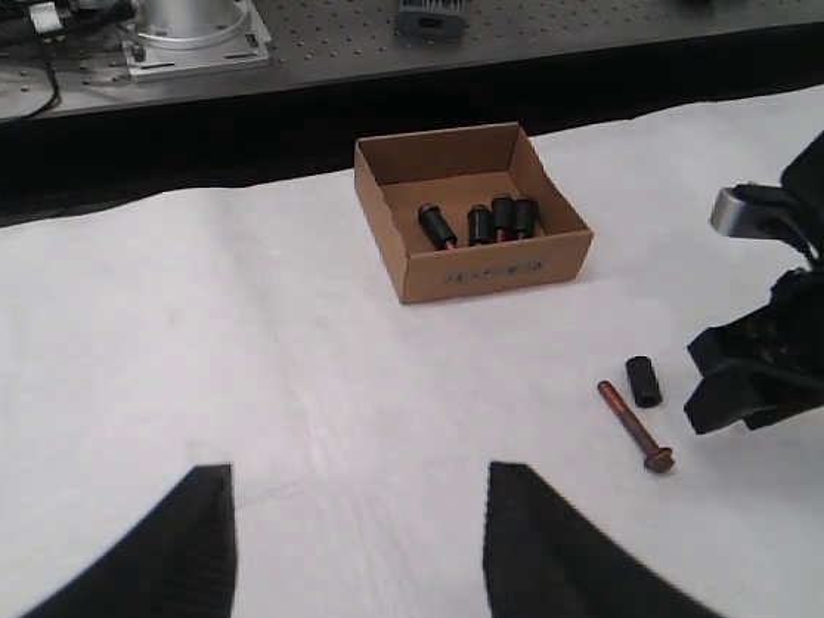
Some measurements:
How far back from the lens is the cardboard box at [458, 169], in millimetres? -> It's 672 mm away.
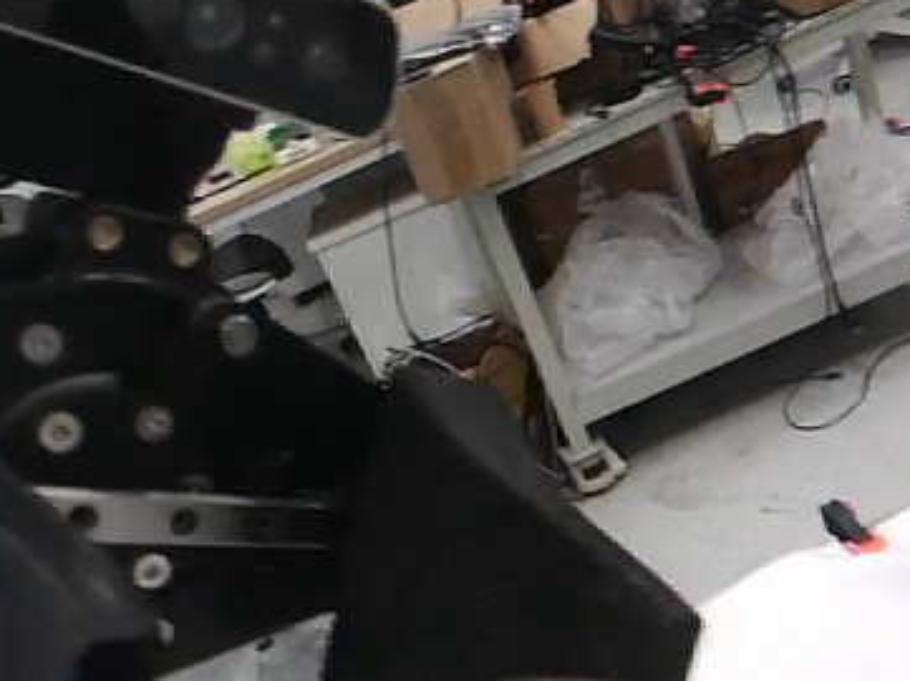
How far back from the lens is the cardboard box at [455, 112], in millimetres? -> It's 2189 mm away.
